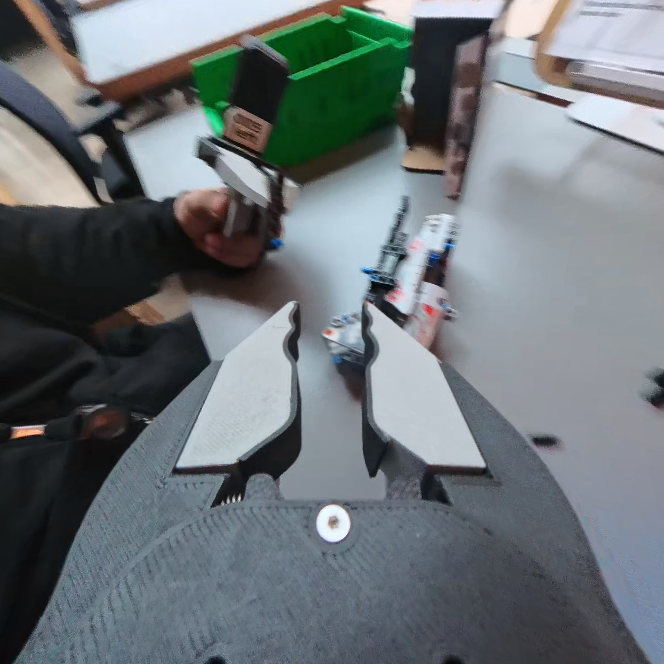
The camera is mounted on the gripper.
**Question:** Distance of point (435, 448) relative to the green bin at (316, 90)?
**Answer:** Approximately 45.7 cm

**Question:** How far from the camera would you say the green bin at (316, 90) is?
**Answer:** Approximately 36.4 cm

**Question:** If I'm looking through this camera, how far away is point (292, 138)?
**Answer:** Approximately 40.2 cm

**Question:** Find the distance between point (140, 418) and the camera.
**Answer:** Approximately 23.7 cm

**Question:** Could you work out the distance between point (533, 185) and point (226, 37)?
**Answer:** Approximately 70.6 cm

